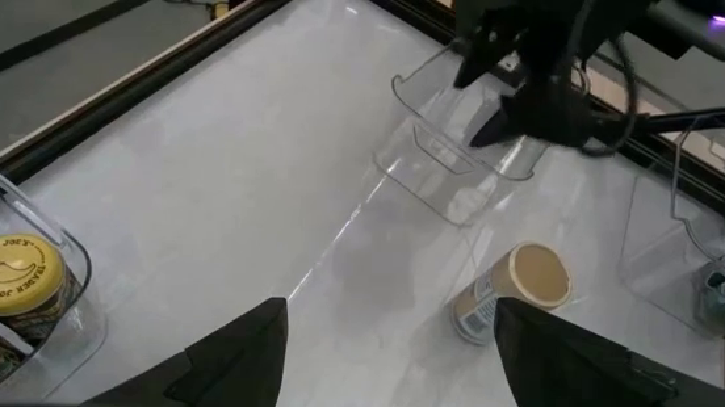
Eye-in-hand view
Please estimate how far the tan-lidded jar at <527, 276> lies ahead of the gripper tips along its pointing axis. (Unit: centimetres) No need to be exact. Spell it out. twenty-two centimetres
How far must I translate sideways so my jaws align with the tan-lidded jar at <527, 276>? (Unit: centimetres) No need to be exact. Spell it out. thirteen centimetres to the right
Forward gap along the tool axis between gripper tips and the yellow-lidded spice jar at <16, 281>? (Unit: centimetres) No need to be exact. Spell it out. twelve centimetres
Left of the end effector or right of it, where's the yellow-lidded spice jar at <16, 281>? left
